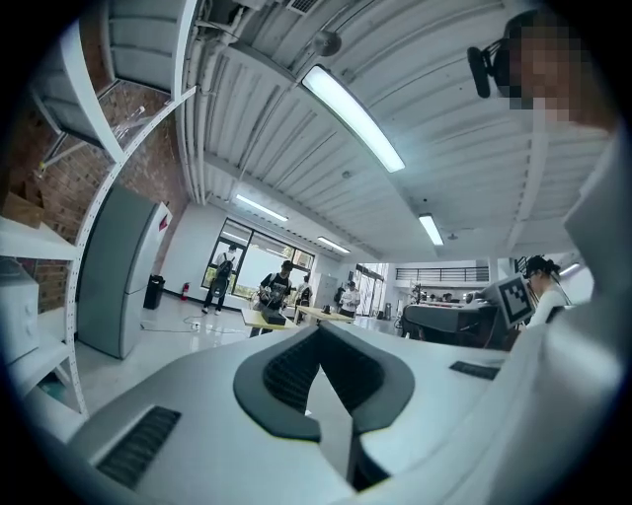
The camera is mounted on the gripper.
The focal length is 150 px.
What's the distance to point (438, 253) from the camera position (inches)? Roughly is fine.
The camera is 137 inches from point (438, 253).
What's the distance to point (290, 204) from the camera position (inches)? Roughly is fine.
The camera is 118 inches from point (290, 204).
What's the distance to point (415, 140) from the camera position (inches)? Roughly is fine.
The camera is 49 inches from point (415, 140).
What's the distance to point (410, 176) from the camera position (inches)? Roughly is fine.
The camera is 68 inches from point (410, 176).
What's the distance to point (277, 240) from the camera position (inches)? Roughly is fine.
The camera is 200 inches from point (277, 240).
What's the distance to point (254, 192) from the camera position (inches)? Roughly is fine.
The camera is 123 inches from point (254, 192).
